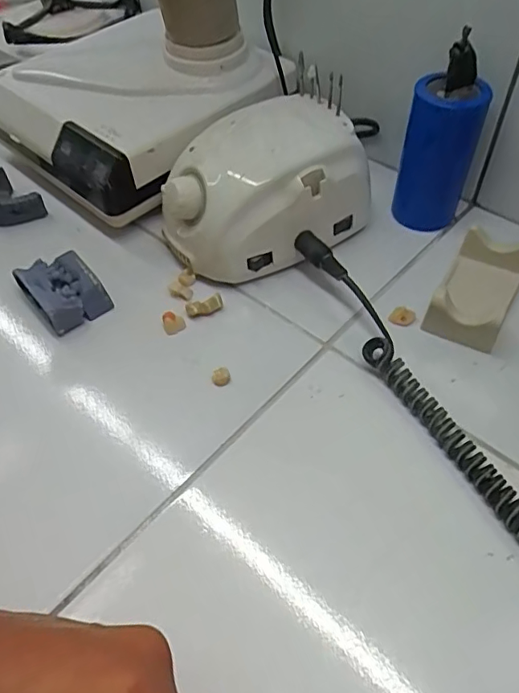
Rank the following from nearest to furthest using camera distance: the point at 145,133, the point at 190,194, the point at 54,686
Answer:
the point at 54,686 → the point at 190,194 → the point at 145,133

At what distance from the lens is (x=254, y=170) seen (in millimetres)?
379

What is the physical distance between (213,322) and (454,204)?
271 mm

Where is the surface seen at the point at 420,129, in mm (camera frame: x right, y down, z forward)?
(111, -150, 365)

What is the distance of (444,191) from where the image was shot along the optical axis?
393mm

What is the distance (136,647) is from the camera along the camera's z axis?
0.196 metres

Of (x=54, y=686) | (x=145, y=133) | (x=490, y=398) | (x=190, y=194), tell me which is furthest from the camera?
(x=145, y=133)

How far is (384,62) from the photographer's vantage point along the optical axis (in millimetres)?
426

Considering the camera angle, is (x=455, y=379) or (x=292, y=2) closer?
(x=455, y=379)

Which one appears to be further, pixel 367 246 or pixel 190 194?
pixel 367 246

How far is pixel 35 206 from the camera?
435 millimetres

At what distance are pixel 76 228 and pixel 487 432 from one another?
1.122ft

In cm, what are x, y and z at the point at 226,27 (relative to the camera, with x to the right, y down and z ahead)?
(-2.5, -24.3, 40.4)

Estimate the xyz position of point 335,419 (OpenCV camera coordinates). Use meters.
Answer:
(0.047, 0.045, 0.331)

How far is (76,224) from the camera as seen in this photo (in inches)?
17.06

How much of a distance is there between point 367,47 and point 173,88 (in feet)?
0.517

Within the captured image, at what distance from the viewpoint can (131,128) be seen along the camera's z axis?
40.7cm

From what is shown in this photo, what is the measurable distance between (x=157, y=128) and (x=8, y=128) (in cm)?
14.1

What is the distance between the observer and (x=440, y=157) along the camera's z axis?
374mm

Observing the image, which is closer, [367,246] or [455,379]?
[455,379]

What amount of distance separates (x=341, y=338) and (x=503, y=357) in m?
0.104

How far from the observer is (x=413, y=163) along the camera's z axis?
15.08 inches

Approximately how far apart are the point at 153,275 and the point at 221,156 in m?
0.125
